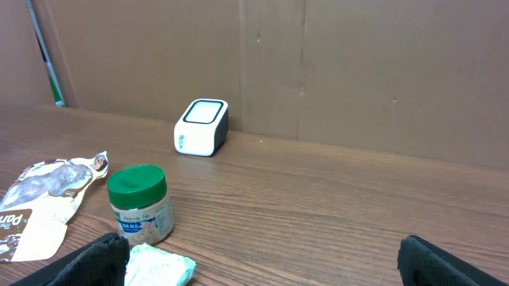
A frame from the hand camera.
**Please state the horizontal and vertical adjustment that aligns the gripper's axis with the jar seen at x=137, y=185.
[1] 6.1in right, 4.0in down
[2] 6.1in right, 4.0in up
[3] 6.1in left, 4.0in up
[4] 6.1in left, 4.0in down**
[4] 6.1in left, 4.0in down

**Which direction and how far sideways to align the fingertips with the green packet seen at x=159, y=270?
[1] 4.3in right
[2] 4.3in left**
[2] 4.3in left

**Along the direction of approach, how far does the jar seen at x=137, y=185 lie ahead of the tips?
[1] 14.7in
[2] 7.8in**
[2] 7.8in

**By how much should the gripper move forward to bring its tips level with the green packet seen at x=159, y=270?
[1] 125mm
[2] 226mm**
[1] 125mm

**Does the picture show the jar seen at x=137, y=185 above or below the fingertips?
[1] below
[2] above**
[2] above

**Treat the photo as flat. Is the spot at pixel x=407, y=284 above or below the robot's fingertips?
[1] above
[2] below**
[2] below

